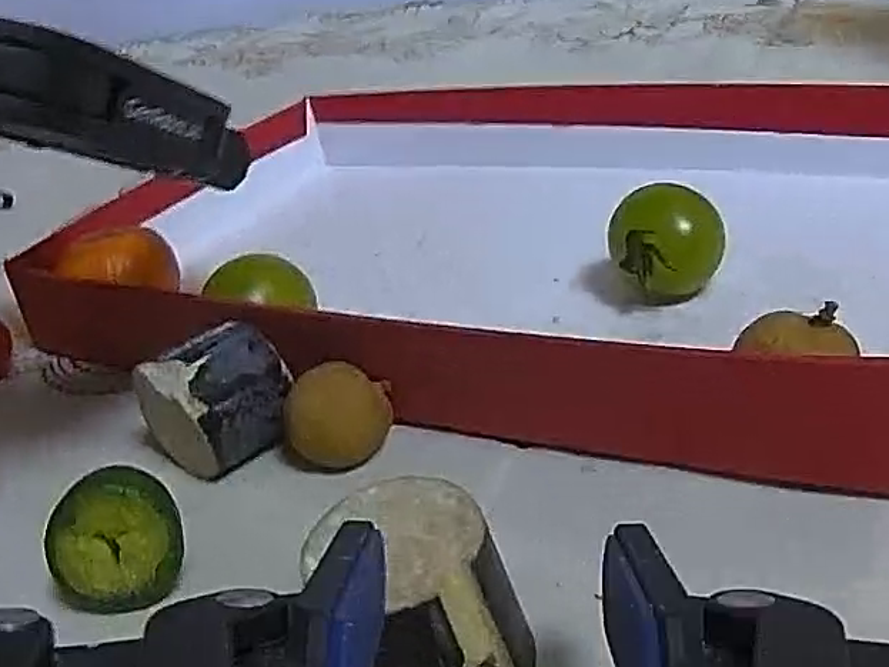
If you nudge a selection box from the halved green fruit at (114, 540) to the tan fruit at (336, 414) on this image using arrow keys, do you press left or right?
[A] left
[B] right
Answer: [B]
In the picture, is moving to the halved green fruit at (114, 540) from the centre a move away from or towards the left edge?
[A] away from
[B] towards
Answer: [B]
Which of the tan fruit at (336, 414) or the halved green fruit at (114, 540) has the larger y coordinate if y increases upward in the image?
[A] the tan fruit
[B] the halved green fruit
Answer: [A]
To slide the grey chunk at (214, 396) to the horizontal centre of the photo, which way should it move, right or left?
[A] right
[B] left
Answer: [A]
